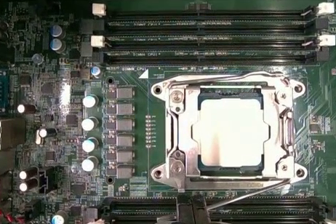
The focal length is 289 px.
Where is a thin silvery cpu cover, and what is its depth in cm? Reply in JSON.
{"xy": [180, 130], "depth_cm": 18.7}
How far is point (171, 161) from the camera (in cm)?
18.6
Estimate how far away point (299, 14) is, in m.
0.191
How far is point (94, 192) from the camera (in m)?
0.191
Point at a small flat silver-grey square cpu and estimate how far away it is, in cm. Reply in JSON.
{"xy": [231, 132], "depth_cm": 18.4}
